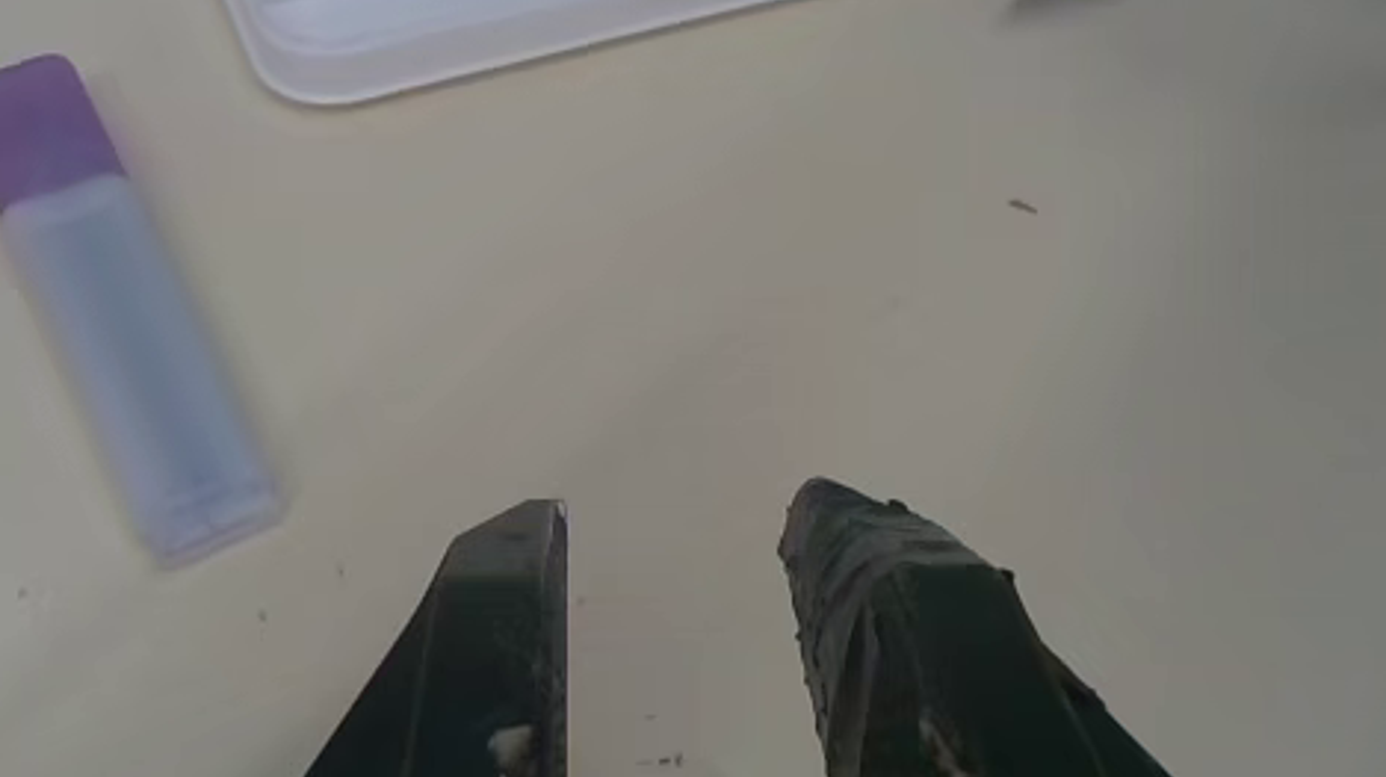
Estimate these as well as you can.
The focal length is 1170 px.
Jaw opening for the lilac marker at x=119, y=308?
25 mm or so.

